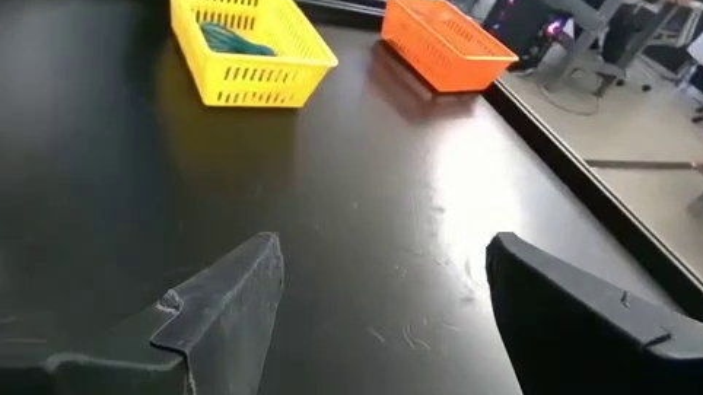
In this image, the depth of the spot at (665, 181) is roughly 2807 mm.
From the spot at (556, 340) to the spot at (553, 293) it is 8 mm.
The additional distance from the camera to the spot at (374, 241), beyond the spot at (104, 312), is 107 mm.
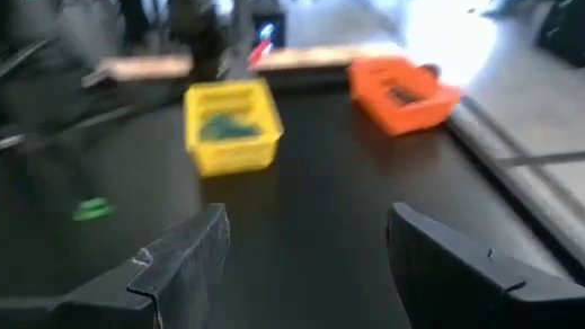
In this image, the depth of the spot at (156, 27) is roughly 1820 mm.
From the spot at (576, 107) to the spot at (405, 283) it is 2802 mm.
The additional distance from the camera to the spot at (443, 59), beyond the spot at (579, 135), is 690 mm.
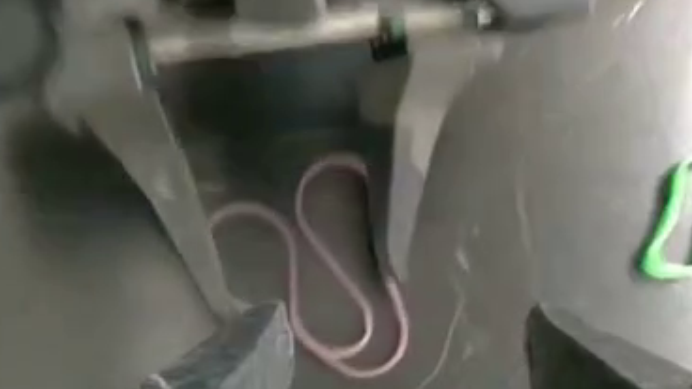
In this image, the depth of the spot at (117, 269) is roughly 200 mm.
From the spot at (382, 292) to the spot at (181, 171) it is 81 mm.
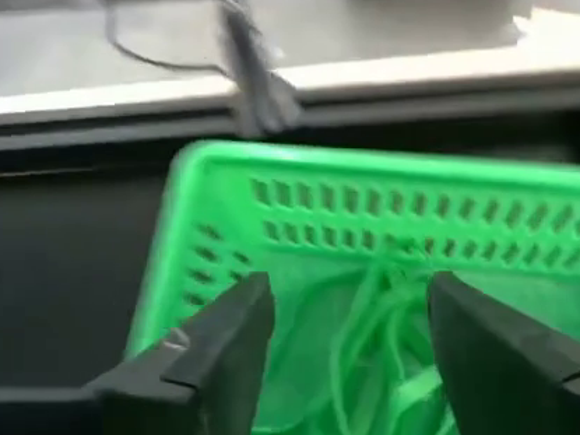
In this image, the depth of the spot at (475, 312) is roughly 80 mm.
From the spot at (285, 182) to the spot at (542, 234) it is 86 mm.
